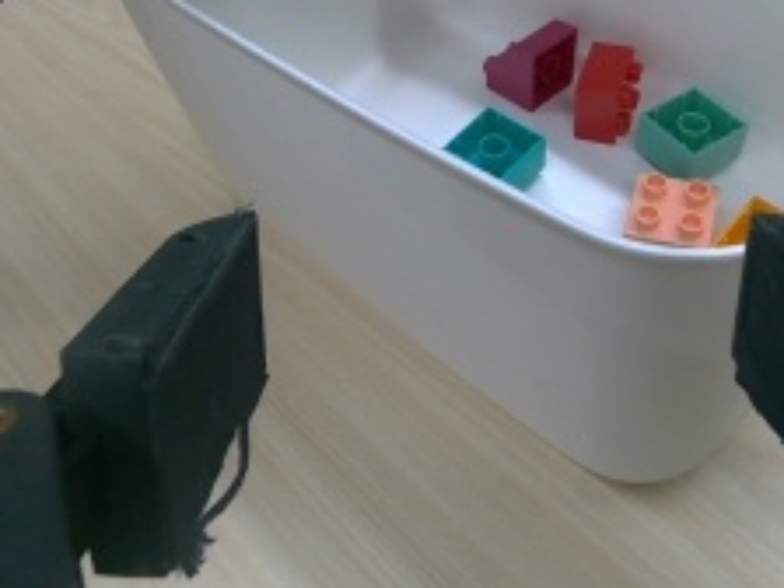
Question: Starting at the green brick near 691,127 in the picture, which direction, left or right, leads horizontally to the maroon brick near 533,64?
Answer: Left.

Question: Splitting the image down the middle and listing items per half, on which half's list, left or right, does the red brick near 603,92 not appear?
Answer: Left.

Question: To get the green brick near 691,127 more centred, should the arm rotate the camera a bit right?
Answer: Yes.

Question: Which half of the picture (right or left) would you mask so that the maroon brick near 533,64 disappears?
Answer: Right.

